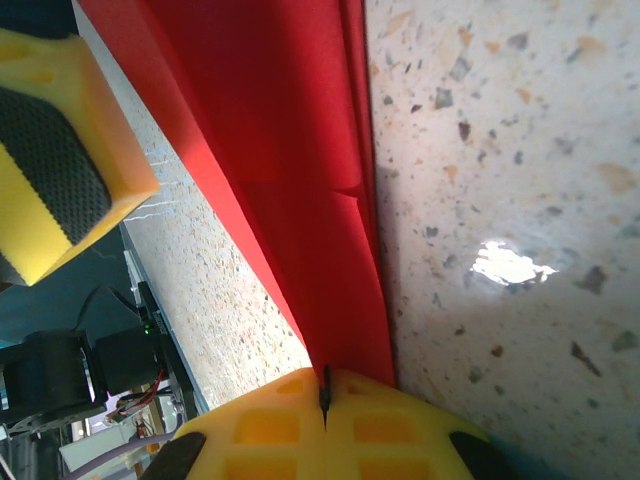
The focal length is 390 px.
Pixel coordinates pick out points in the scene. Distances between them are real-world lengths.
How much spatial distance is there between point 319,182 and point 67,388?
0.40 m

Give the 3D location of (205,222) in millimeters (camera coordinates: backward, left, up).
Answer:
(-181, 54, 10)

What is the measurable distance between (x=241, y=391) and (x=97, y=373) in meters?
0.27

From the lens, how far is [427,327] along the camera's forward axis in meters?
0.07

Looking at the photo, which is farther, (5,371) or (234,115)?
(5,371)

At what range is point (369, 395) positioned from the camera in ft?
0.24

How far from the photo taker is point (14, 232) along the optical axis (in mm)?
77

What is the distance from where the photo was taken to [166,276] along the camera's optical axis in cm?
33.4

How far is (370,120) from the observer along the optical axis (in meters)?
0.07

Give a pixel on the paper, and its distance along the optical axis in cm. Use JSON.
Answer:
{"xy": [290, 151], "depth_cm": 7.4}

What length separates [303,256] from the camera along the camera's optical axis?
3.15 inches

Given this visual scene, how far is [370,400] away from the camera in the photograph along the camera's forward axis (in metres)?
0.07

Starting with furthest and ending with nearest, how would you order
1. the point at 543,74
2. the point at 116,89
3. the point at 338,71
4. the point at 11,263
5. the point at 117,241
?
1. the point at 117,241
2. the point at 116,89
3. the point at 11,263
4. the point at 338,71
5. the point at 543,74

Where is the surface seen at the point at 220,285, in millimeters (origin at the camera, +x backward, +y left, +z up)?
(-184, 47, -19)

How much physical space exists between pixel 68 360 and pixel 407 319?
407mm

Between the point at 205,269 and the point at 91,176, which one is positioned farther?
the point at 205,269

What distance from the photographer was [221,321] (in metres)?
0.20
